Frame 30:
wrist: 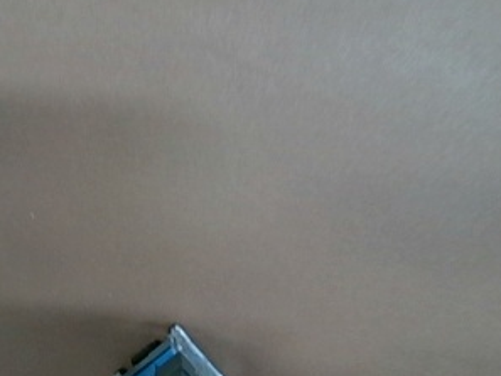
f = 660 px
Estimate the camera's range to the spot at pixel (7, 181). It's roughly 20.9 cm from the lens.
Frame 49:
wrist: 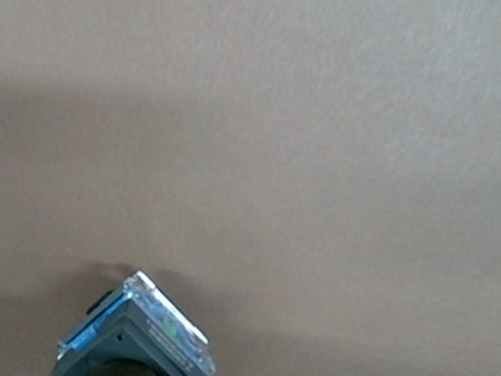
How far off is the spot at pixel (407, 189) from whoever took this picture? Looks like 21.6 cm.
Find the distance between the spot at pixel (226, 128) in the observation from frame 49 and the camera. The depth is 20.4 cm.
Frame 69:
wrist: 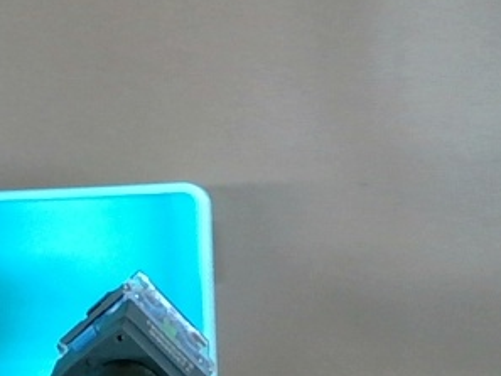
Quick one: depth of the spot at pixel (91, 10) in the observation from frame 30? About 20.5 cm from the camera.
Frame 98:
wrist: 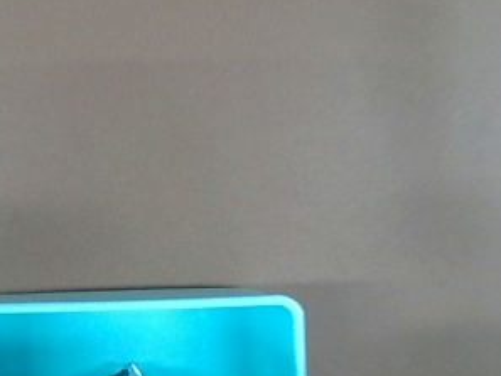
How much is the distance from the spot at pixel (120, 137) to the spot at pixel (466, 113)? Roughly 15.9 cm in a straight line.
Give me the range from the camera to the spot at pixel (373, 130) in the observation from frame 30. Roughly 22.6 cm from the viewpoint.
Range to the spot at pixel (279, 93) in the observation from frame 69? That's 31.2 cm.
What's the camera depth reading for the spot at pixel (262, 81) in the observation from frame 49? Maybe 20.3 cm.
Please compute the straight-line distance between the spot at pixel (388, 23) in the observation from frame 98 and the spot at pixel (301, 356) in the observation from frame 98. approx 16.1 cm
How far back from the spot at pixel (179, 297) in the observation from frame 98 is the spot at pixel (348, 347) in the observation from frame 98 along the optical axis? That's about 5.6 cm.
